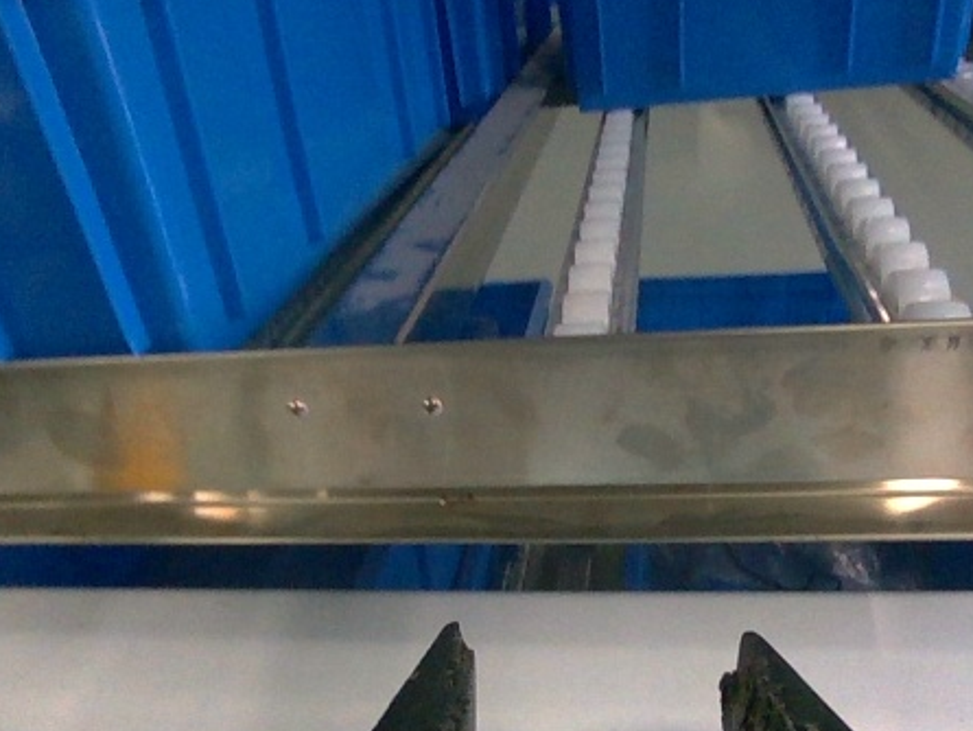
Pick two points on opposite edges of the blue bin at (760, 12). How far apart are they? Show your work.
Actual span ≈ 32.3 cm
Endpoints: (563, 12), (971, 12)
Span in pixels = 971 − 563 = 408 px
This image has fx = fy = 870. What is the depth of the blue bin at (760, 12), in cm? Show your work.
Depth = focal length × actual span ÷ span in pixels = 870 × 32.3 ÷ 408 = 68.9 cm
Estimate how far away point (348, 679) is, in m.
0.439
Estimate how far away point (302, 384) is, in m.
0.345
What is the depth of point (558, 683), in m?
0.422
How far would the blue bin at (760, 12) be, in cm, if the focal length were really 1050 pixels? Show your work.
Depth = focal length × actual span ÷ span in pixels = 1050 × 32.3 ÷ 408 = 83.1 cm
